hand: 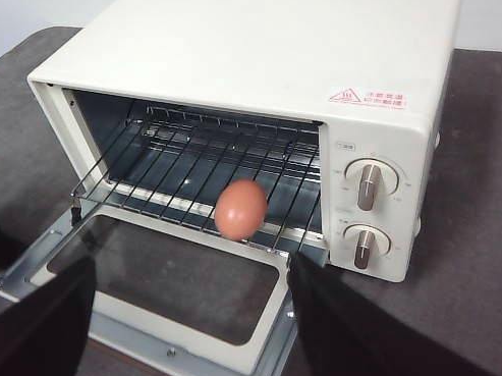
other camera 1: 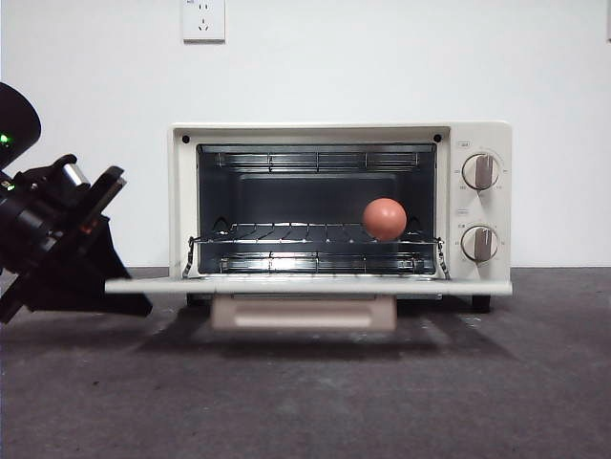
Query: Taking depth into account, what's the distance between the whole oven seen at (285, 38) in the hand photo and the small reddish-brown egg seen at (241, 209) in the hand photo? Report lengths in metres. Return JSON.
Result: {"estimate_m": 0.156}
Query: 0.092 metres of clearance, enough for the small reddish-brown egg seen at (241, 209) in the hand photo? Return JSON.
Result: {"estimate": true}
